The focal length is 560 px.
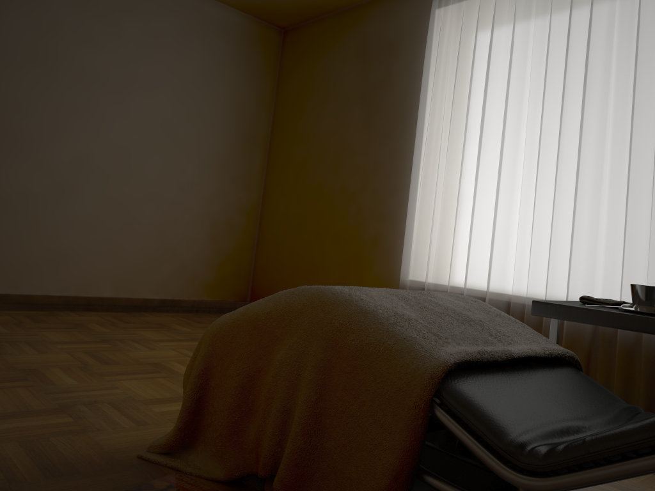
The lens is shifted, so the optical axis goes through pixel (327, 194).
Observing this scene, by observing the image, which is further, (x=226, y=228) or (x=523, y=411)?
(x=226, y=228)

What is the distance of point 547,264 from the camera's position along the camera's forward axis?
2.80 meters

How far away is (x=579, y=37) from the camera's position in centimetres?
286

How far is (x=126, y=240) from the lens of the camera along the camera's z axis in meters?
4.04

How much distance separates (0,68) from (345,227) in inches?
96.0

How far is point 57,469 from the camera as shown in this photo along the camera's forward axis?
1352 millimetres

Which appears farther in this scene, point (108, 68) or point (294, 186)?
point (294, 186)

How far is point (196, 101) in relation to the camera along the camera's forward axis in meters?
4.41

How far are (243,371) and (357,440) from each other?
41 centimetres

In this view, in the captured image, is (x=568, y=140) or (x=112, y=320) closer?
(x=568, y=140)

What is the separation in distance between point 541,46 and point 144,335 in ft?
8.84

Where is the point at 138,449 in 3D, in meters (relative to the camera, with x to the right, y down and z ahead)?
(-0.51, 0.69, 1.54)

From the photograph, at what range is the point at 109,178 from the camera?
156 inches

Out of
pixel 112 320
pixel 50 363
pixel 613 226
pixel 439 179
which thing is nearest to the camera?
pixel 50 363

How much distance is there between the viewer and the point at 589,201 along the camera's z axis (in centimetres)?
268

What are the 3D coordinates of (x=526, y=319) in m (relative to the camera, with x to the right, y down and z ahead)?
(0.99, 0.62, 2.81)

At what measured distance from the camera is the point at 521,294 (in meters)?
2.88

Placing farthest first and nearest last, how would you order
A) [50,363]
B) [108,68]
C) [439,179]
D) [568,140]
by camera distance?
[108,68] > [439,179] > [568,140] > [50,363]

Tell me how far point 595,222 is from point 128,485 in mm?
2235

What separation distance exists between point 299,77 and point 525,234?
8.15ft

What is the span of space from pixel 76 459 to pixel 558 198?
7.61 ft

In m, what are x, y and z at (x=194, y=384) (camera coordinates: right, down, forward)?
(-0.36, 0.51, 1.50)

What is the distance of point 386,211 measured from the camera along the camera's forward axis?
3751mm
